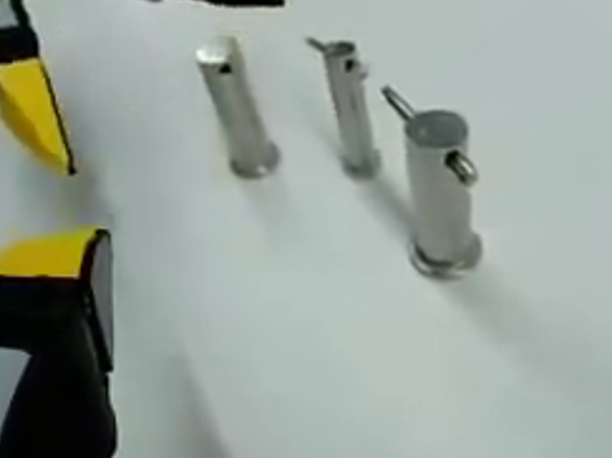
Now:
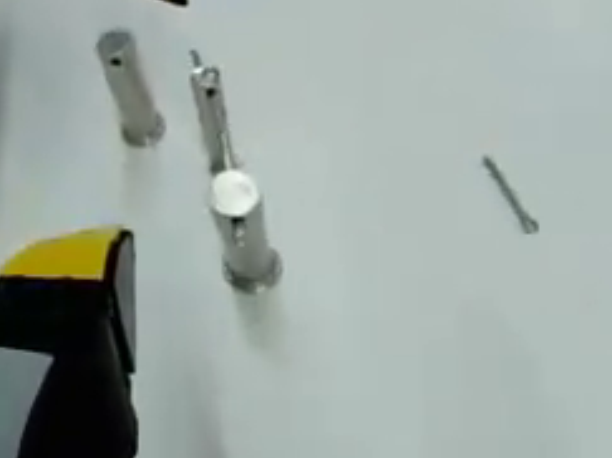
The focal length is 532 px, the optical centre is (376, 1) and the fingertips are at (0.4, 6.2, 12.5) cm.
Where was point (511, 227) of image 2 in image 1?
out of view
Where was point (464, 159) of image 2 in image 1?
[598, 87]
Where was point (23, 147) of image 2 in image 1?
[130, 208]
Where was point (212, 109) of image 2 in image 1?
[350, 88]
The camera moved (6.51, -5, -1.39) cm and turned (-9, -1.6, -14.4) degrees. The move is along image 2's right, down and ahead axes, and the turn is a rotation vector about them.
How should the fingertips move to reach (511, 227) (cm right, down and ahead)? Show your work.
Same point in image 1: out of view, so can't triangulate
Depth by eye ≈ 23.7 cm
Right of the camera ≈ 6.6 cm
Down from the camera ≈ 11.0 cm
From the fingertips = (right, down, depth) - fingertips = (6.6, 11.0, 23.7) - (0.4, 6.2, 12.5) = (6.2, 4.8, 11.2) cm
Between the fingers? no
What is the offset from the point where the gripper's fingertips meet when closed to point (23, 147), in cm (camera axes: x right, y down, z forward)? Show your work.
Same point in image 1: (130, 208)
Lens distortion: too large to triangulate
Depth by eye ≈ 24.3 cm
Right of the camera ≈ -19.8 cm
Down from the camera ≈ 8.2 cm
From the fingertips = (right, down, depth) - fingertips = (-19.8, 8.2, 24.3) - (0.4, 6.2, 12.5) = (-20.2, 2.0, 11.8) cm
Between the fingers? no
